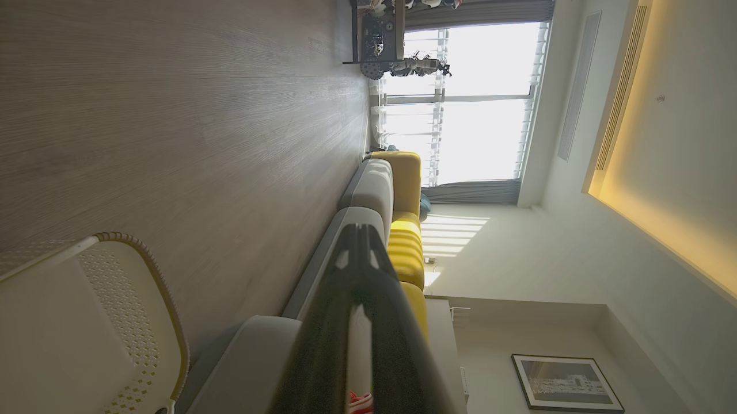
Input: Depth to pixel x=384, y=220, please. In m, please.
Output: 2.05 meters
Input: Judge whether pixel x=534, y=234 lies more than 2.3 meters away from the camera. Reply YES or NO.
Output: YES
Input: What depth does the camera see pixel x=573, y=53 at? In m, please.
Output: 3.33 meters
